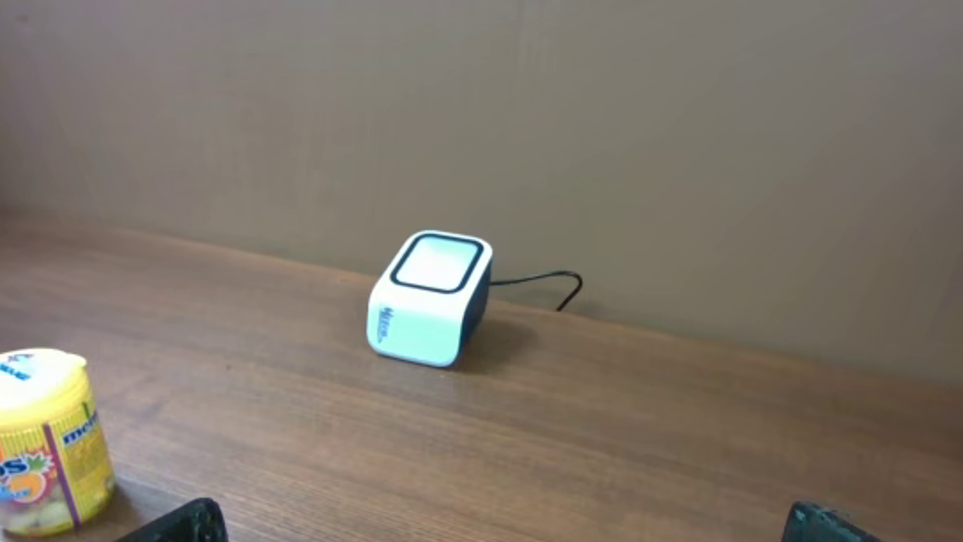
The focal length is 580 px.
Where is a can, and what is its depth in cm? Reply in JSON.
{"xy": [20, 404], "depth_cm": 28.8}
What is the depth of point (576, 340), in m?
0.586
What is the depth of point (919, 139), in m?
0.494
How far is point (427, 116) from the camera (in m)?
0.620
